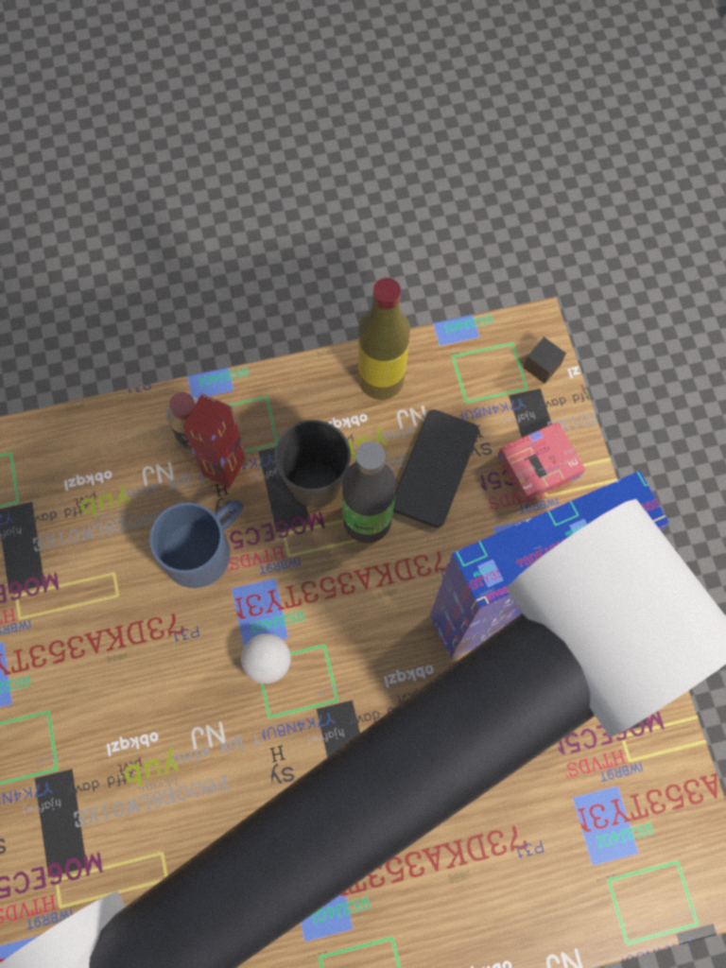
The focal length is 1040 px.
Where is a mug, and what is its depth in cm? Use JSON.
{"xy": [193, 543], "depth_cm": 125.8}
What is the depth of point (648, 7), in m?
2.459
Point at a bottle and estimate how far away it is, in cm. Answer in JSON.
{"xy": [383, 343], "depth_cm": 118.3}
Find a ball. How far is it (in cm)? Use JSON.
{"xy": [266, 658], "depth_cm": 116.3}
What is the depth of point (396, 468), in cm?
129.6
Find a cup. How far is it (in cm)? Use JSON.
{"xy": [313, 461], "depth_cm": 129.2}
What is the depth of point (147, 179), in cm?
229.5
